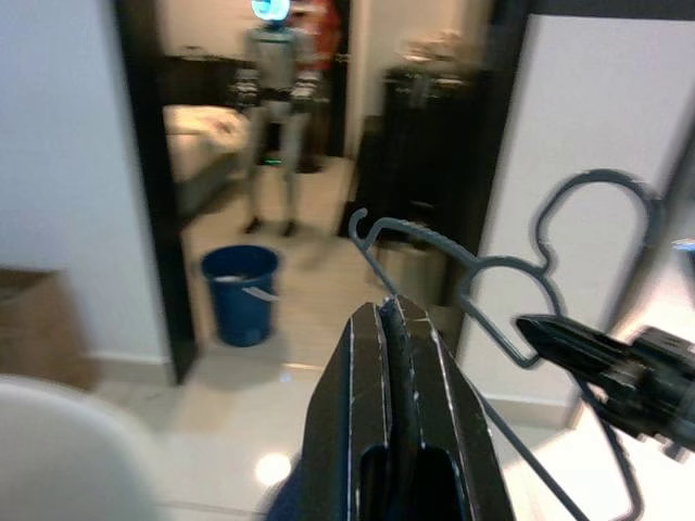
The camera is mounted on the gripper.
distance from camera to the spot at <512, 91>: 35.8 in
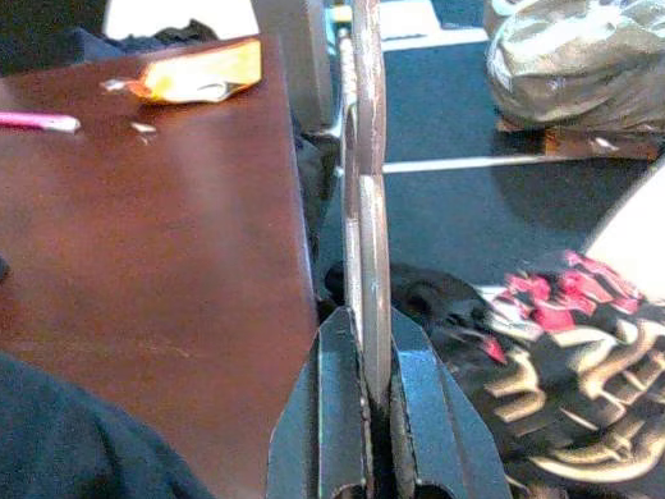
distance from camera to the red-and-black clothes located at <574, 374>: 12.7 in
